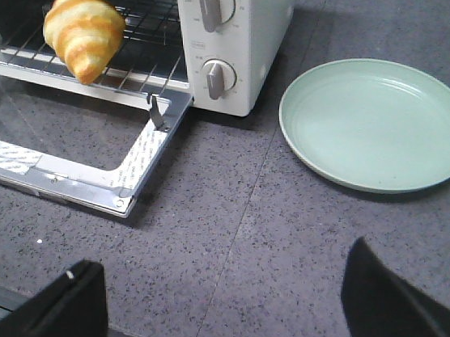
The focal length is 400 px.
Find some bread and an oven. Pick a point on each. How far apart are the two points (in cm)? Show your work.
Bread: pixel (83, 27), depth ≈ 39.4 cm
Oven: pixel (198, 49), depth ≈ 38.1 cm
Difference in the image plane ≈ 11.6 cm
Depth difference = 39.4 − 38.1 = 1.3 cm
Total distance = √(difference in the image plane² + depth difference²) = √(11.6² + 1.3²) = 11.7 cm
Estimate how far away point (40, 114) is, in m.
0.49
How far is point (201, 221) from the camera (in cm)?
38.6
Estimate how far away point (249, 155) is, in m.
0.43
